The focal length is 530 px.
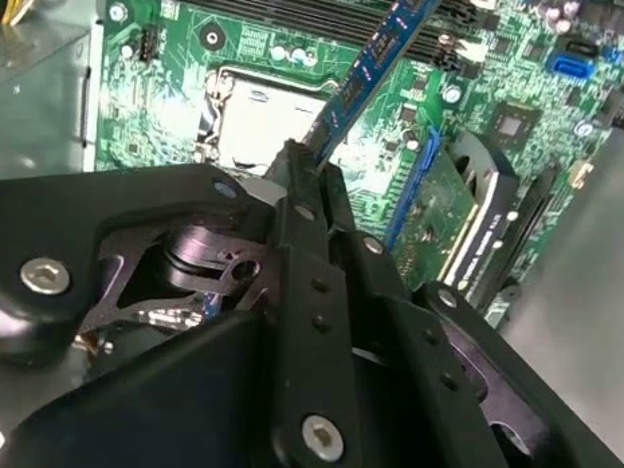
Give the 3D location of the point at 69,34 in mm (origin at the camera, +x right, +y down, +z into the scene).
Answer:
(-110, -91, 229)

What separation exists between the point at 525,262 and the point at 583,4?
13.7 cm

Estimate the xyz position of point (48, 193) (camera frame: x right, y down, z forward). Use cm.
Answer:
(-4.3, -0.7, 8.4)

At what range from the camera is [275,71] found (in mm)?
245

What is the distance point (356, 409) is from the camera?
7.4 centimetres

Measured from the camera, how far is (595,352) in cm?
25.1

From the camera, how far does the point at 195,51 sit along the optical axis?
0.239m

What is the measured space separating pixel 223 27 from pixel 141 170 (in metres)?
0.154

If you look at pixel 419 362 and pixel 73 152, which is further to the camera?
pixel 73 152

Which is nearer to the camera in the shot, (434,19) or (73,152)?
(434,19)

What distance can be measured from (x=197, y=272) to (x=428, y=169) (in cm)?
16.6

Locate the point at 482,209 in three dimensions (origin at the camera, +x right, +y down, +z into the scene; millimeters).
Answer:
(63, -9, 205)

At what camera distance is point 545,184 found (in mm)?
264

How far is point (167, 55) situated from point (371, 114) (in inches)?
3.95

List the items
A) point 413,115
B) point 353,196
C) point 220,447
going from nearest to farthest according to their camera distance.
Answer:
1. point 220,447
2. point 413,115
3. point 353,196

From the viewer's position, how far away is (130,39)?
0.770 feet

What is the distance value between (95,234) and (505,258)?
0.250 meters

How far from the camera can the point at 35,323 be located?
65 mm

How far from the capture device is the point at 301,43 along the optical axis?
0.785ft

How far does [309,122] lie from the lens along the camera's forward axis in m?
0.253

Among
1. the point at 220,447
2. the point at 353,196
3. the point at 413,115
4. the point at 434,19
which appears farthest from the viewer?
the point at 353,196

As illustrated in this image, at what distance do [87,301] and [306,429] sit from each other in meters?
0.034
